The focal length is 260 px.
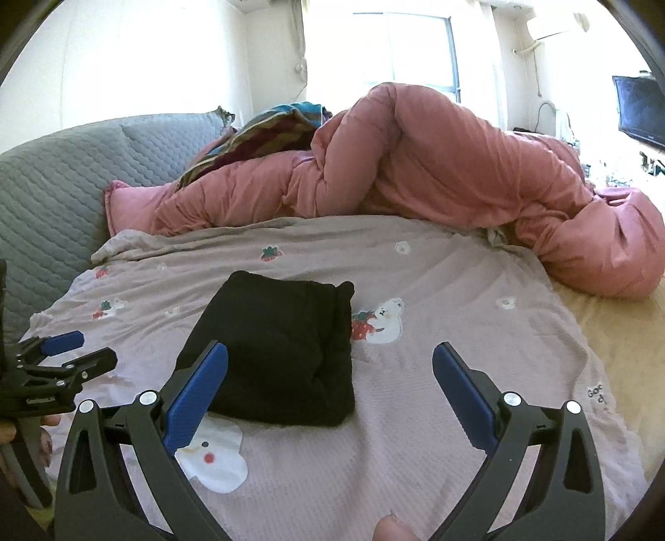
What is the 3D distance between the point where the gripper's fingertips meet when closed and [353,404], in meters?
0.138

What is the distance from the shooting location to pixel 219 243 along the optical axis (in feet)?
2.048

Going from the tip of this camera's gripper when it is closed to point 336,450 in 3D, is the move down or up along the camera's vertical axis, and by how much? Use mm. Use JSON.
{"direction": "down", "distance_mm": 125}

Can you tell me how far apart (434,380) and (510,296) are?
219 millimetres

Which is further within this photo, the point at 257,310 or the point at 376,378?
the point at 257,310

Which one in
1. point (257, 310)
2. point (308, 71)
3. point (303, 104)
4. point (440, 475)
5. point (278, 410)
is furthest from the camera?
point (308, 71)

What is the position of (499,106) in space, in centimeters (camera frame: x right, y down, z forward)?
(221.7, -219.1, 224.3)

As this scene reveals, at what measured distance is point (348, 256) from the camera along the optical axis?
52.0cm

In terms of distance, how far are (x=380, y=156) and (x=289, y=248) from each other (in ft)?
0.996

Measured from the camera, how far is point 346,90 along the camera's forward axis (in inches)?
87.83

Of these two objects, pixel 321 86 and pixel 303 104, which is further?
pixel 321 86

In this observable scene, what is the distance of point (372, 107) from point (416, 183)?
206mm

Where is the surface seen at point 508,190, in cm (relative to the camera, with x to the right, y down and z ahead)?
(34.8, -16.3, 39.1)

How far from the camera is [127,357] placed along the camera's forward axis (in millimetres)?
303

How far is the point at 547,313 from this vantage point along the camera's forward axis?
0.281 meters

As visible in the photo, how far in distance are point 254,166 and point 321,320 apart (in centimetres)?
52.3

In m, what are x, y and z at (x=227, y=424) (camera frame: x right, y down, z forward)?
(-0.107, 0.157, 0.218)

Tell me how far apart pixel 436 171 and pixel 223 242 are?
542 mm

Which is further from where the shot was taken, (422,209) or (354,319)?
(422,209)

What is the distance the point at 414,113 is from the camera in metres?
0.405

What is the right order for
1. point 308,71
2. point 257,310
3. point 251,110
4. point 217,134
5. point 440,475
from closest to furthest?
point 440,475
point 257,310
point 217,134
point 308,71
point 251,110

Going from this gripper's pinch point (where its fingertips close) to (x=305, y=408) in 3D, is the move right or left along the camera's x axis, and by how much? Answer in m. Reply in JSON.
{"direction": "left", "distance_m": 0.024}

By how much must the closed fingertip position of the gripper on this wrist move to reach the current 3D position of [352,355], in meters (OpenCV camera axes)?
(0.026, 0.066, 0.178)

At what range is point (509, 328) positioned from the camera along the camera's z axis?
0.288 metres

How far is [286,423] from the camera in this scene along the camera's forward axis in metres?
0.221

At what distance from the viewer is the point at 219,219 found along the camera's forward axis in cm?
64.1

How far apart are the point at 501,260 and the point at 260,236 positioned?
1.836ft
